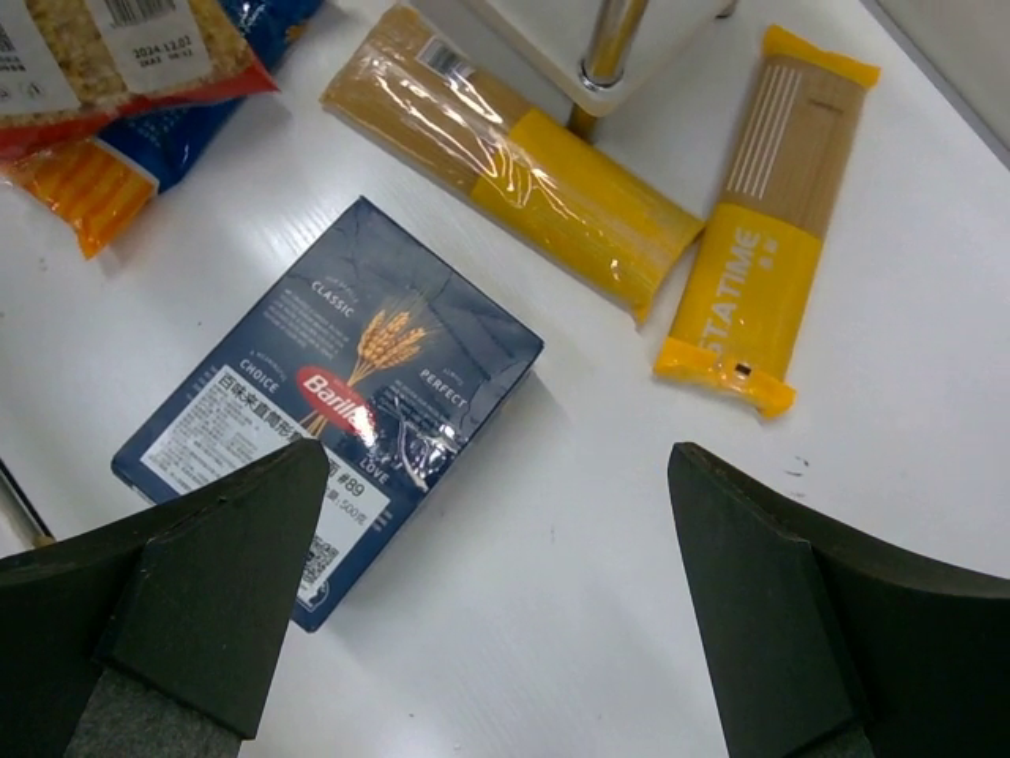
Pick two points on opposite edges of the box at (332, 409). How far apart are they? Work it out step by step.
Physical size ≈ 13.7 cm
Opposite edges: (235, 329), (430, 491)
Size in pixels = √((430 - 235)² + (491 - 329)²) = 254 px
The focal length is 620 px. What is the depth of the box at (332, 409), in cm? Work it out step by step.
Depth = focal length · physical size / size in pixels = 620 · 13.7 / 254 = 33.4 cm
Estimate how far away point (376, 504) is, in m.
0.32
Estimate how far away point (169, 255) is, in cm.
40.9
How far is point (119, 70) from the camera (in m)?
0.33
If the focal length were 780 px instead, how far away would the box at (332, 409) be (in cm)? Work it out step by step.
Depth = focal length · physical size / size in pixels = 780 · 13.7 / 254 = 42.1 cm
